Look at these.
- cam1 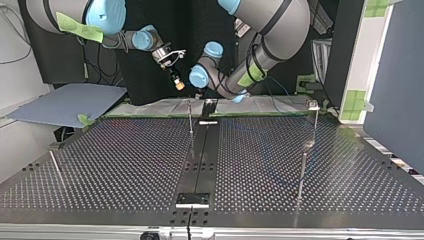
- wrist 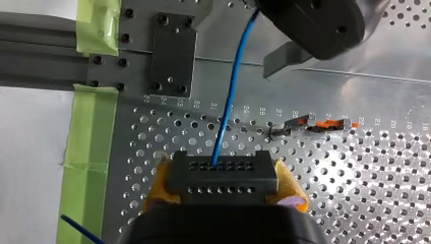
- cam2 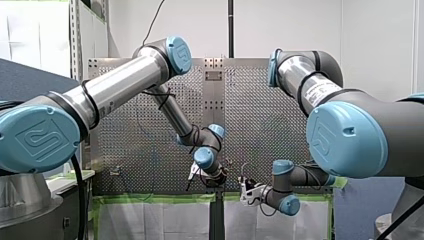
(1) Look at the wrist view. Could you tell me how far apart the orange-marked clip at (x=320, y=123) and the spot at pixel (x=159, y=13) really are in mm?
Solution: 252 mm
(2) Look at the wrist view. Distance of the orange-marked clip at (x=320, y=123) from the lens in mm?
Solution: 210 mm
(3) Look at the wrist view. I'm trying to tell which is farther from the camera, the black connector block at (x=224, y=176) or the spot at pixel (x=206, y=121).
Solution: the spot at pixel (x=206, y=121)
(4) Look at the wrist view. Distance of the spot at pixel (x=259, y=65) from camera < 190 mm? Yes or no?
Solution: no
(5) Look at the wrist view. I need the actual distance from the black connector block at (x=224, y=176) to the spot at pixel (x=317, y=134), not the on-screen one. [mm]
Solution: 283 mm
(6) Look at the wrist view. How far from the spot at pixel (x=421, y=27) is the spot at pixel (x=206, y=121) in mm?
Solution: 292 mm
